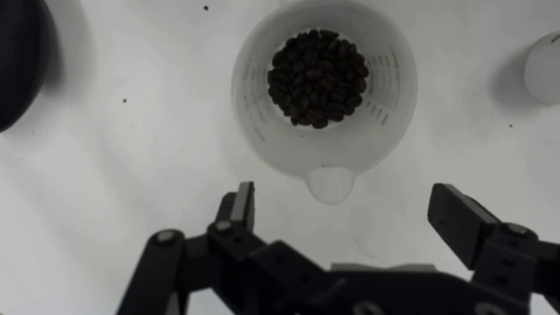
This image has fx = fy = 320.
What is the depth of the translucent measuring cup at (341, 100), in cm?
22.3
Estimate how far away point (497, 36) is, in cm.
20.4
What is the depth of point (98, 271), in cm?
29.1
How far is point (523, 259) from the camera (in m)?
0.094
